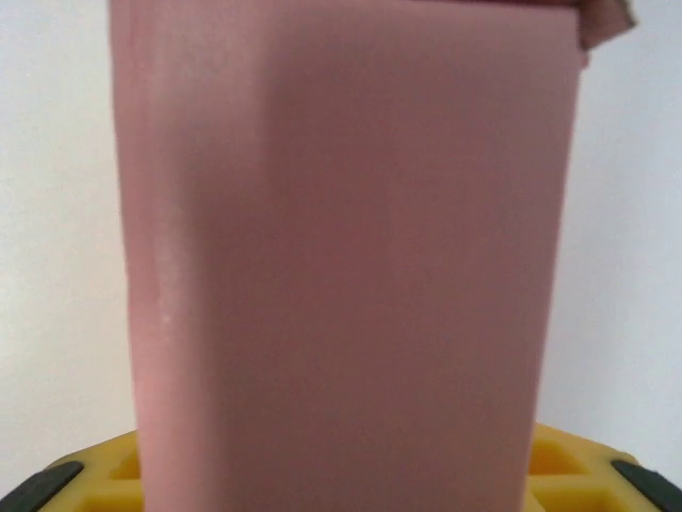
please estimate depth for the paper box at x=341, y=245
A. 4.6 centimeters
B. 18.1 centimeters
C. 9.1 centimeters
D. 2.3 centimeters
A. 4.6 centimeters
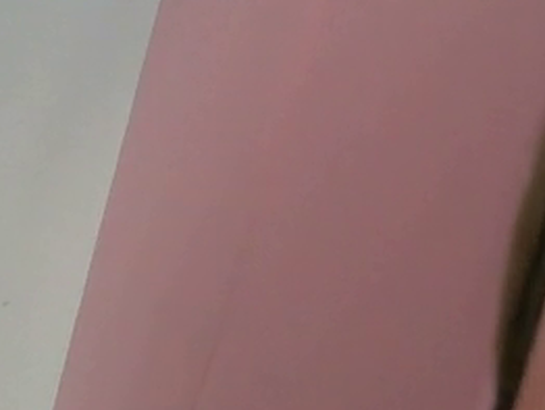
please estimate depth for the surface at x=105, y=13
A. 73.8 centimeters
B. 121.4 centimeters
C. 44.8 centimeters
C. 44.8 centimeters
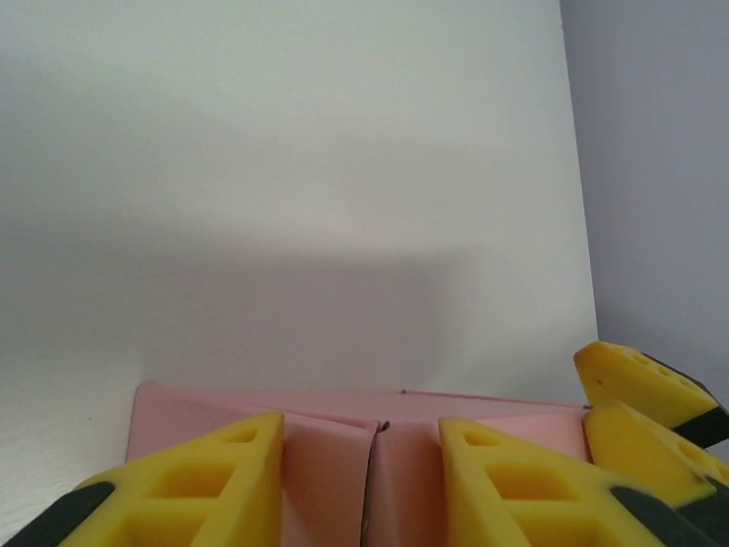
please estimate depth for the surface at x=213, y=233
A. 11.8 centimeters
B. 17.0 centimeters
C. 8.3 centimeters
B. 17.0 centimeters
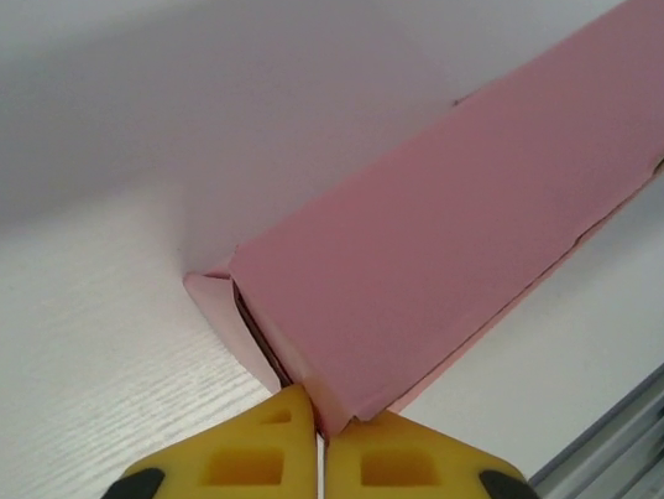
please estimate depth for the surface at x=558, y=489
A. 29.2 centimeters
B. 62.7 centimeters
A. 29.2 centimeters
